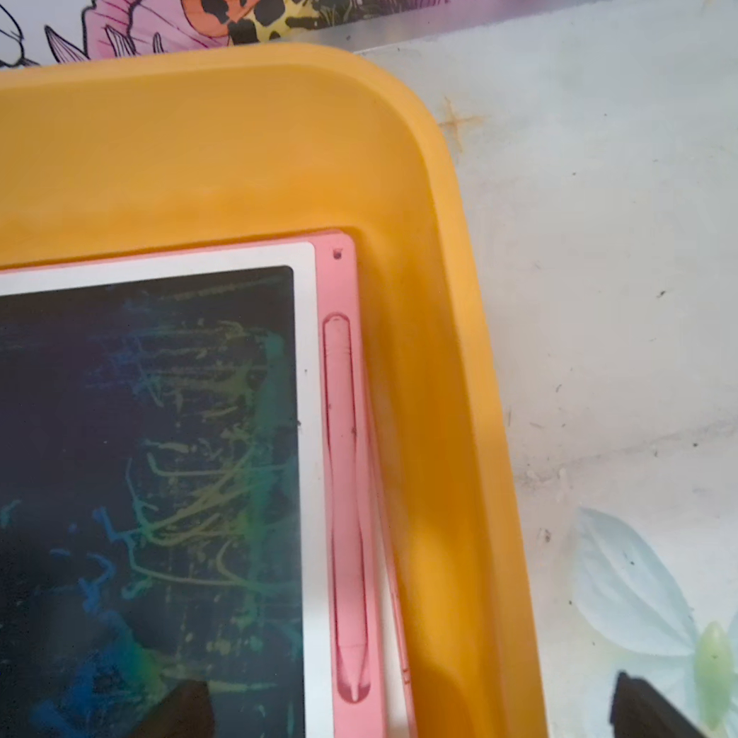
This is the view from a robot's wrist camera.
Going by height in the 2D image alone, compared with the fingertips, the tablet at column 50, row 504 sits higher.
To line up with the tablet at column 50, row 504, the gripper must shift left.
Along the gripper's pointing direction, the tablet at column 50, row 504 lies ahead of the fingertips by 76 mm.
